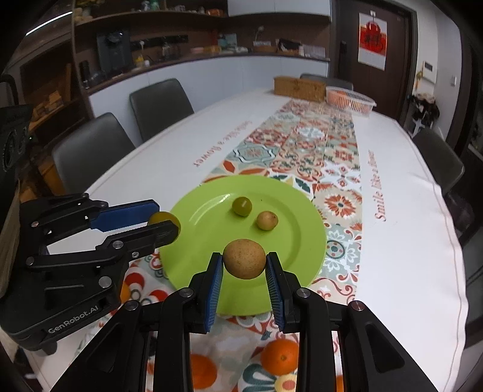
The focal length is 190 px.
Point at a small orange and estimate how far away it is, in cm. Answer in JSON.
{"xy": [279, 358], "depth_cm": 12.1}
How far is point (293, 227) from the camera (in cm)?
24.8
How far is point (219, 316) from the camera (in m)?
0.18
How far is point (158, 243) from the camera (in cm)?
11.3
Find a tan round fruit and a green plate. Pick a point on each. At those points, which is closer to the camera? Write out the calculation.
Tan round fruit: pixel (244, 257), depth ≈ 10.8 cm
Green plate: pixel (208, 221), depth ≈ 26.6 cm
Compare the depths: 10.8 < 26.6
Closer: tan round fruit
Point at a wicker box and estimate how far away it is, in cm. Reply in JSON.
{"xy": [302, 89], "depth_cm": 73.4}
